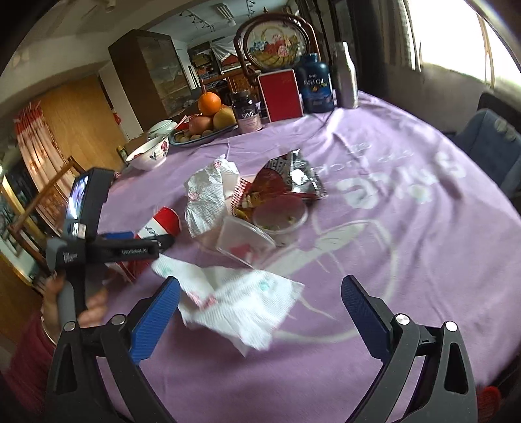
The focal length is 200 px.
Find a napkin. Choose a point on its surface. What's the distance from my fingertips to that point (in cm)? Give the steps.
Where the fingertips would meet: pixel (263, 276), depth ≈ 12.9 cm
Napkin: pixel (212, 184), depth ≈ 24.3 cm
Forward = object depth − fingertip depth = 24.3 − 12.9 = 11.4 cm
Right of the fingertips ≈ -6.3 cm
Down from the fingertips ≈ -8.3 cm
Straight-line distance = √(forward² + right² + down²) = √(11.4² + (-6.3)² + (-8.3)²) = 15.4 cm
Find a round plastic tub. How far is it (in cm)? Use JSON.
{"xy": [281, 216], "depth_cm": 19.6}
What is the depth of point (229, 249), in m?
0.192
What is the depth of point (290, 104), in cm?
46.6
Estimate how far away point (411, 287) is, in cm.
13.4
